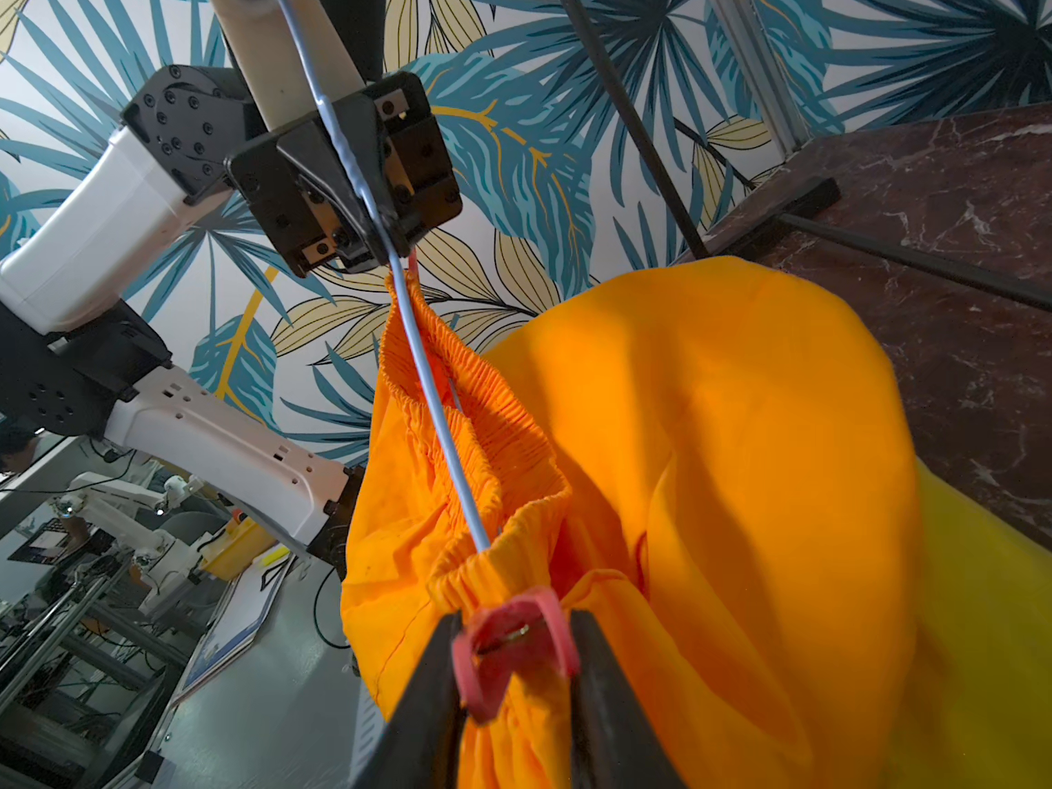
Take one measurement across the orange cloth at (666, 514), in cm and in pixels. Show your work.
True span ≈ 25.1 cm
Opposite edges: (369, 463), (917, 558)
Apparent span = √((917 − 369)² + (558 − 463)²) = 556 px
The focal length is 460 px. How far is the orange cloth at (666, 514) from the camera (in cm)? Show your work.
Depth = focal length × true span / apparent span = 460 × 25.1 / 556 = 20.8 cm
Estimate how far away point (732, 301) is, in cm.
23.7
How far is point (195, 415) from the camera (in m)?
0.409
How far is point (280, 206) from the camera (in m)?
0.224
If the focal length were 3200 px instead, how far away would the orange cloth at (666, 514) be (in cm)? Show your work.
Depth = focal length × true span / apparent span = 3200 × 25.1 / 556 = 144.5 cm
